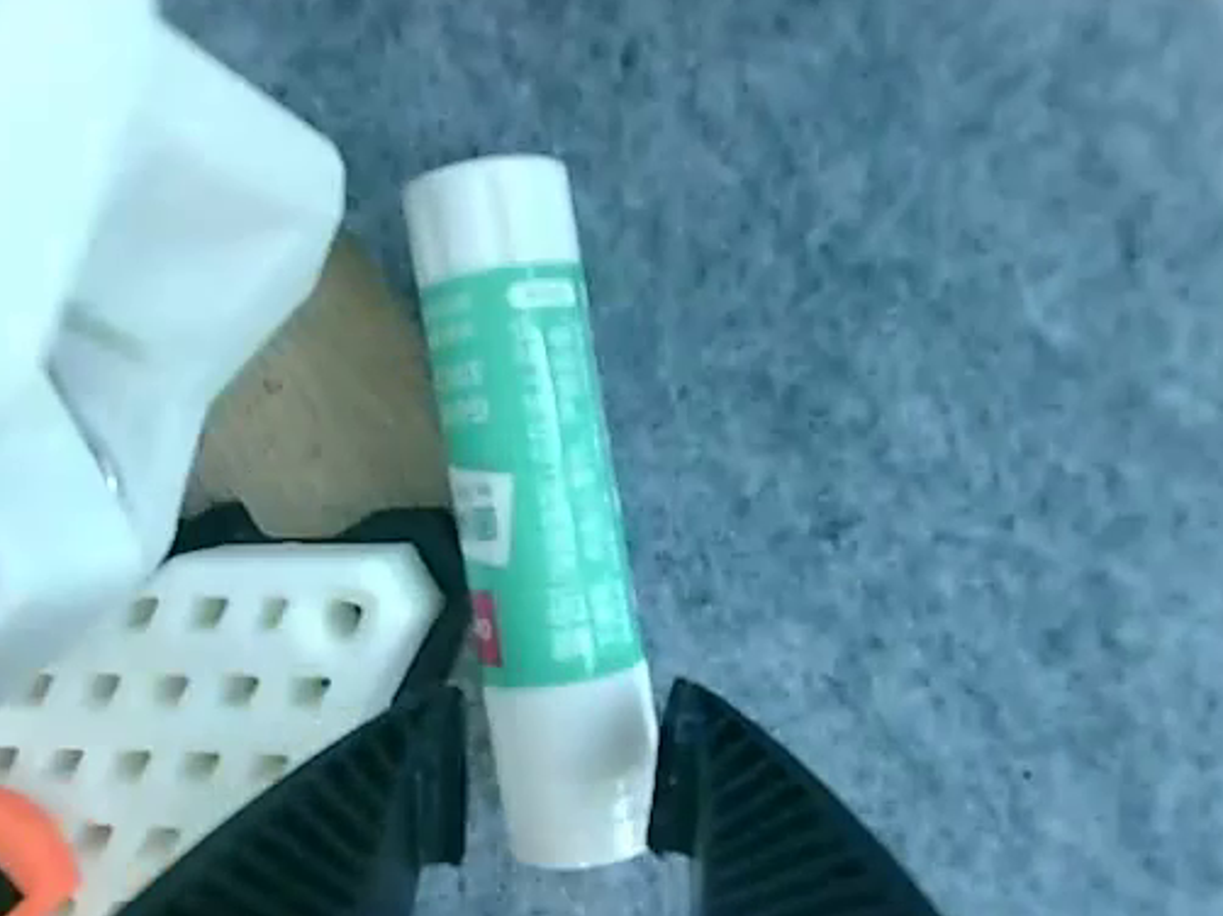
how wide the glue stick is? [cm] No need to be exact.

2 cm

For this image, determine the depth of the glue stick. [cm] No need to be exact.

13 cm

I'm curious how long the glue stick is. [cm] No need to be exact.

8 cm

